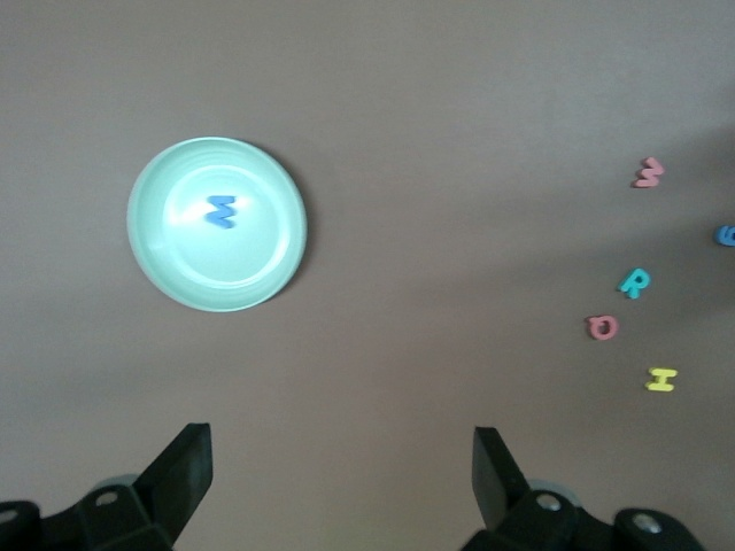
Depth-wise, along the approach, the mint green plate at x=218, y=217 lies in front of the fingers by 0.368 metres.
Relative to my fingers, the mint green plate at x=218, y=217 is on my left.
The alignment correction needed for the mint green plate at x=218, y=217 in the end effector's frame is 0.169 metres to the left and 0.104 metres up.
